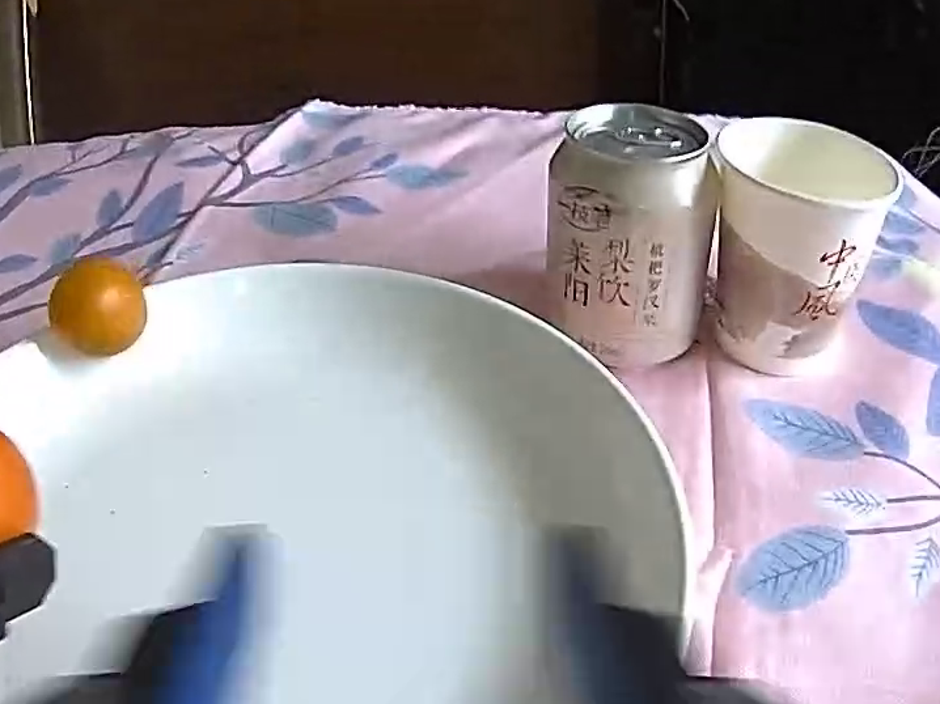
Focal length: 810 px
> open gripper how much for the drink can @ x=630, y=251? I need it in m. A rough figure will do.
Looks like 0.06 m.
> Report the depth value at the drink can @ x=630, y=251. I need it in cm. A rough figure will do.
Close to 28 cm.
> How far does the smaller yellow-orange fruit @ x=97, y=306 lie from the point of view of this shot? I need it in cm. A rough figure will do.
Its depth is about 28 cm.
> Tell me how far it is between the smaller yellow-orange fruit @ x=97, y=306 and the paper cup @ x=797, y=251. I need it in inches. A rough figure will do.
They're about 10 in apart.
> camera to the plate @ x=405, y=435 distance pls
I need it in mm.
Around 276 mm.
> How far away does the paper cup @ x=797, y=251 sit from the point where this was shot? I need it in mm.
The depth is 258 mm.
